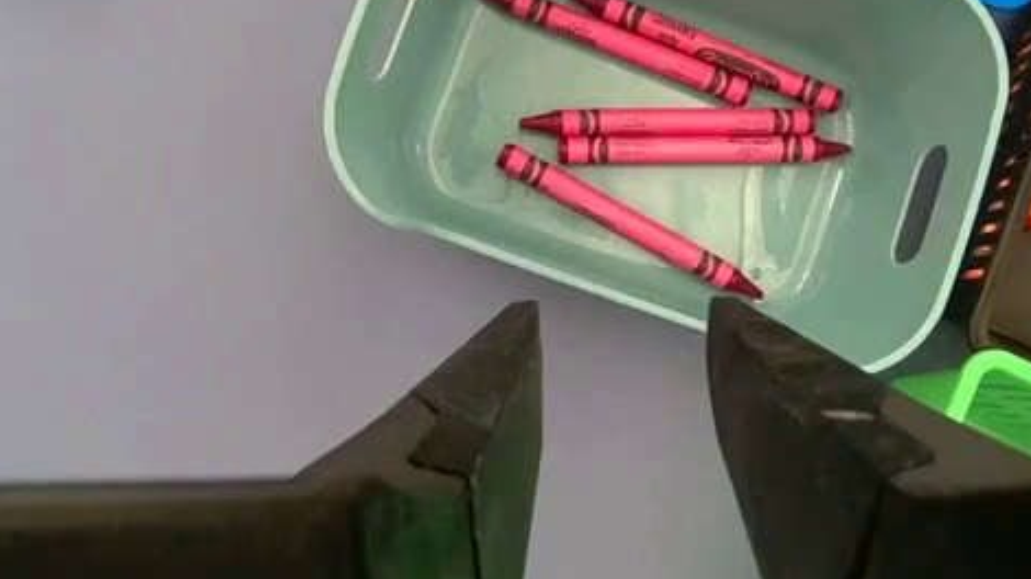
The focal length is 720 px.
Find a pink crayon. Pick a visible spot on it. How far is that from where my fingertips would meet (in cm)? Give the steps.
Where the fingertips would meet: pixel (627, 345), depth ~ 10.9 cm
Pink crayon: pixel (525, 167), depth ~ 21.7 cm
Ahead = object depth - fingertip depth = 21.7 - 10.9 = 10.8 cm
Right of the fingertips ~ -2.0 cm
Down from the fingertips ~ -3.5 cm
Distance = sqrt(ahead**2 + right**2 + down**2) = sqrt(10.8**2 + (-2.0)**2 + (-3.5)**2) = 11.5 cm
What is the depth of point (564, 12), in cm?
22.0
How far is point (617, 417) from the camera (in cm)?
22.4
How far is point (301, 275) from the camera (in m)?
0.224
